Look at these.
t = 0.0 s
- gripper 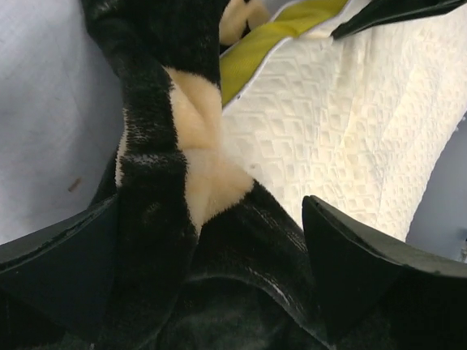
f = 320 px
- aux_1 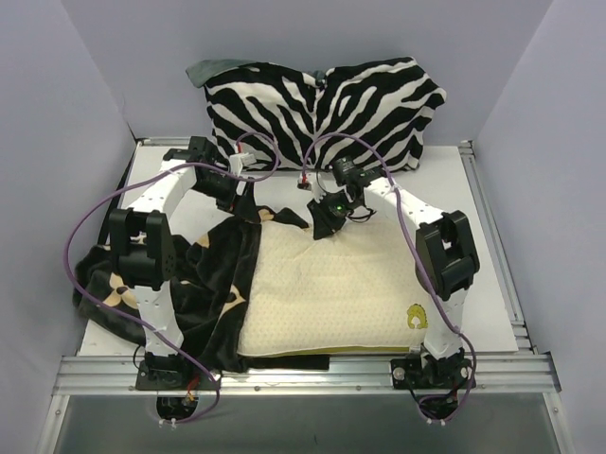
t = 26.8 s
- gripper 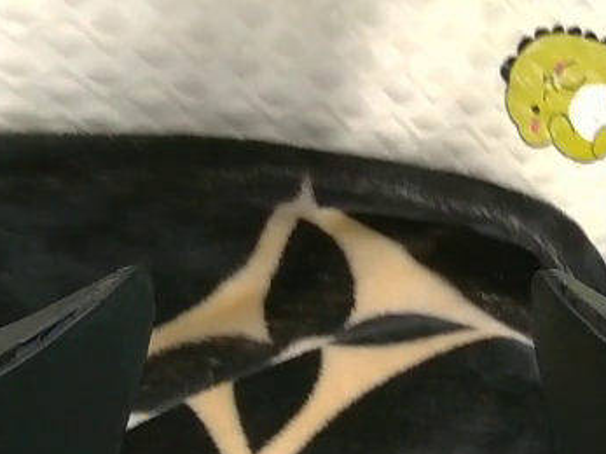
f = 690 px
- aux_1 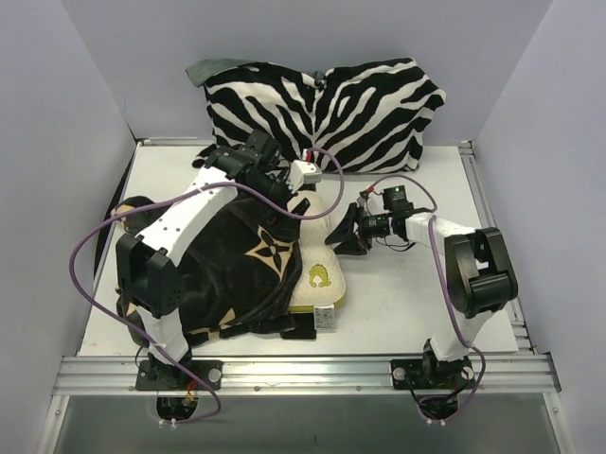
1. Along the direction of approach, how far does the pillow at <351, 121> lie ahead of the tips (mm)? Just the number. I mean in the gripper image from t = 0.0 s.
111
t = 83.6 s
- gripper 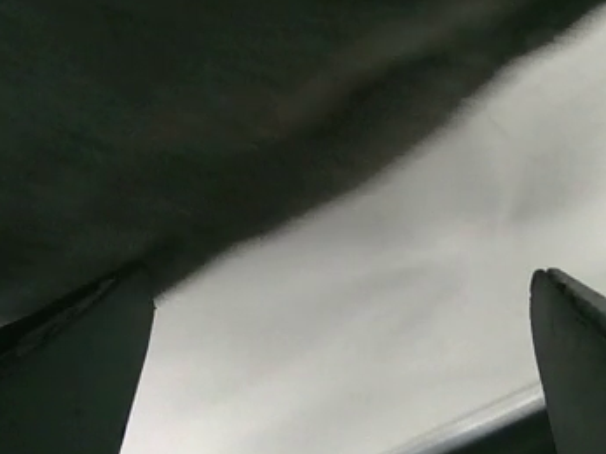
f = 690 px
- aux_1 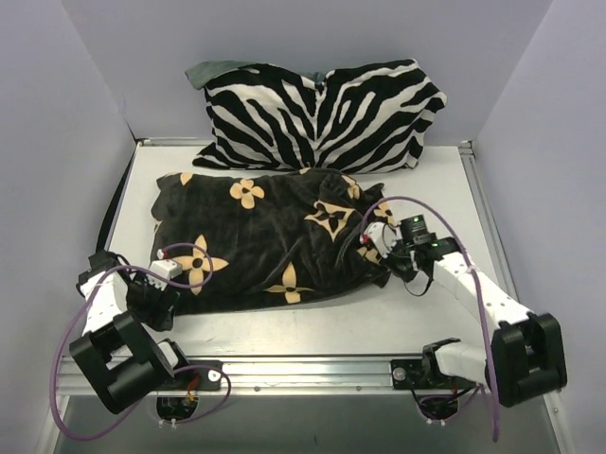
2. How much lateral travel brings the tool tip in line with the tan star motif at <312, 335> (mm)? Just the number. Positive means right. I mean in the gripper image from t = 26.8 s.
-15
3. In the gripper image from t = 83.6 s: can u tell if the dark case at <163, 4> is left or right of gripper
left
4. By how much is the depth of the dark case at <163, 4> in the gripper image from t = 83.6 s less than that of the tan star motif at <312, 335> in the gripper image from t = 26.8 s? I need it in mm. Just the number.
116
